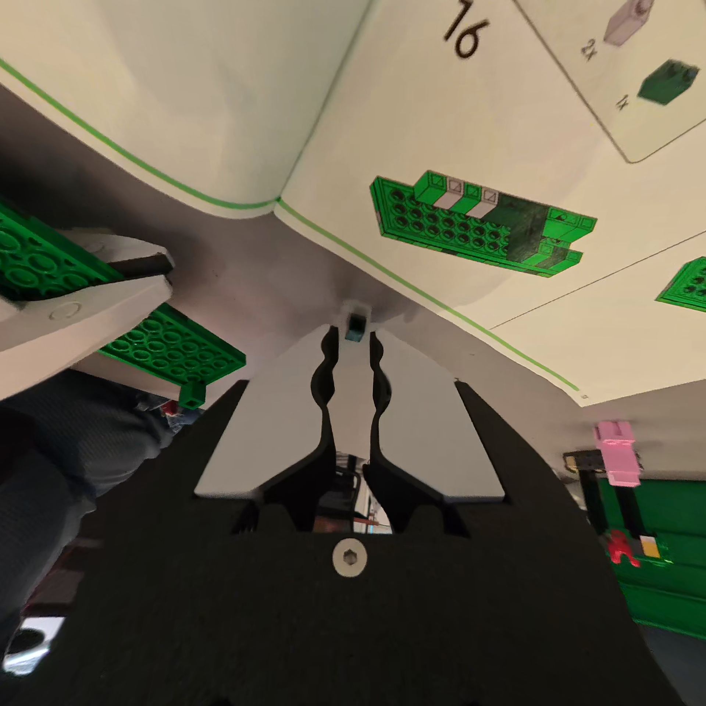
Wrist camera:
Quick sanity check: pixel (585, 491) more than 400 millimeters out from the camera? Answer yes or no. No
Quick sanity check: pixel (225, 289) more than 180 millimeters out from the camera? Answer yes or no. No
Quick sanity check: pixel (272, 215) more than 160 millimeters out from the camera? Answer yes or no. No
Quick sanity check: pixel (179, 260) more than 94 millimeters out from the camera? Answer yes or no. Yes
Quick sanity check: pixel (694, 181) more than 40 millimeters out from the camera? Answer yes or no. Yes
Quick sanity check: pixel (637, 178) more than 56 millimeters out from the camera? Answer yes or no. Yes
